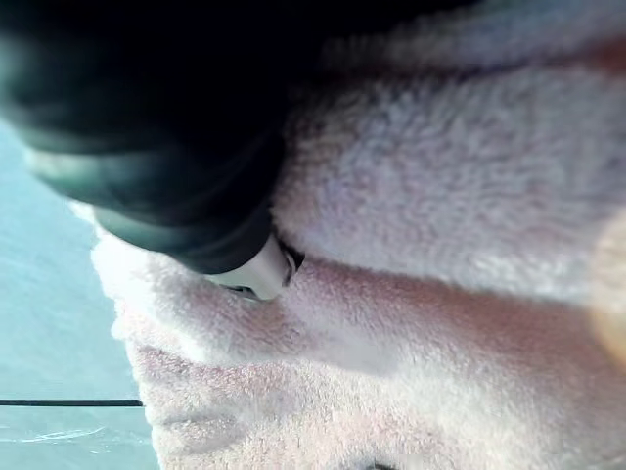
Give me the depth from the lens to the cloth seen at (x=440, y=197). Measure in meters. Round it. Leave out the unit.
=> 0.08
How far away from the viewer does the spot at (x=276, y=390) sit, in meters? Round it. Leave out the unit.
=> 0.14
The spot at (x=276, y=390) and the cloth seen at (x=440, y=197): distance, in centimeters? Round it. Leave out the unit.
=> 12
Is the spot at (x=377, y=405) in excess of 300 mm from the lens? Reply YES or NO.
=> NO.
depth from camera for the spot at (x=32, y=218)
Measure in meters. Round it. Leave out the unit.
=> 0.22
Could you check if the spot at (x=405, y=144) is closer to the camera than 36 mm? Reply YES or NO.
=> NO.
